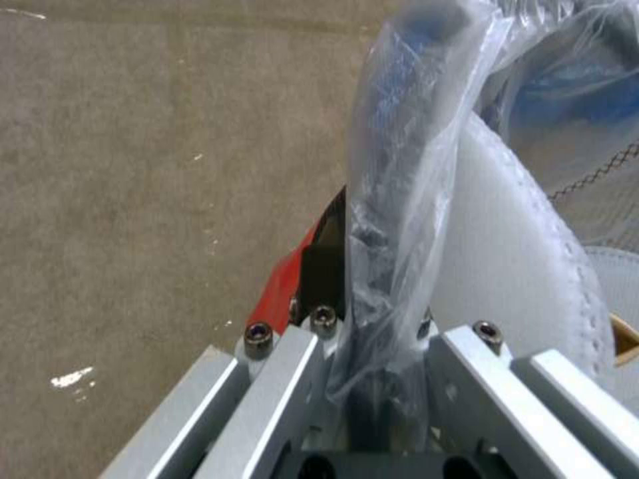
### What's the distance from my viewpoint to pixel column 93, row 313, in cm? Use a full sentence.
Along the camera's viewing axis, pixel column 93, row 313 is 45.9 centimetres out.

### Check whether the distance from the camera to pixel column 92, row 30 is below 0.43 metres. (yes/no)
no

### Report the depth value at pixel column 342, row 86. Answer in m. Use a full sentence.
The camera sees pixel column 342, row 86 at a depth of 0.821 metres.

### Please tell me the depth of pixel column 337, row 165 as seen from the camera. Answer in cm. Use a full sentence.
The distance from the camera to pixel column 337, row 165 is 70.1 centimetres.

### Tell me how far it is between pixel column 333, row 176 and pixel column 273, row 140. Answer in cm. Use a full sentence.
The distance of pixel column 333, row 176 from pixel column 273, row 140 is about 14.0 centimetres.

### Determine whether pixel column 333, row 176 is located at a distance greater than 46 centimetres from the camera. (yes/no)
yes

